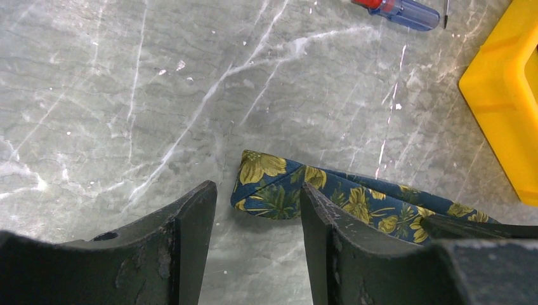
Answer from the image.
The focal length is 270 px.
The separation between the fingertips and the yellow tray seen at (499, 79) measures 27 centimeters.
The left/right gap between the gripper fingers and the blue-and-red screwdriver measures 13 centimeters to the right.
Measured along the approach axis, the fingertips are short of the blue-and-red screwdriver by 18 centimeters.
